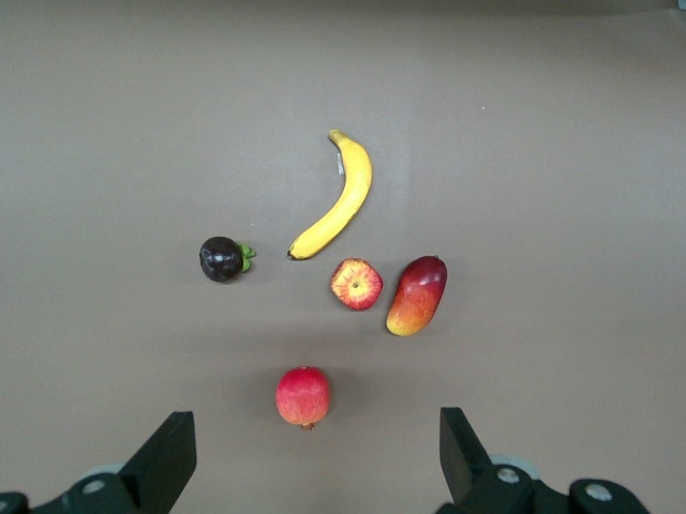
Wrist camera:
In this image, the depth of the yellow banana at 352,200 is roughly 570mm.
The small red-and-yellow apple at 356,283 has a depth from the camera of 553mm.
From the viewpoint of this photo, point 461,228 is 613mm away.
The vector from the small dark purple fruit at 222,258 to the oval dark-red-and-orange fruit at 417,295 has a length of 267mm.
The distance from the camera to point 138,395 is 614mm.
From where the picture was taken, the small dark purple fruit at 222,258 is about 556mm away.
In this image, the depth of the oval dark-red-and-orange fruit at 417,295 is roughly 565mm.
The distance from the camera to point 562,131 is 608mm.
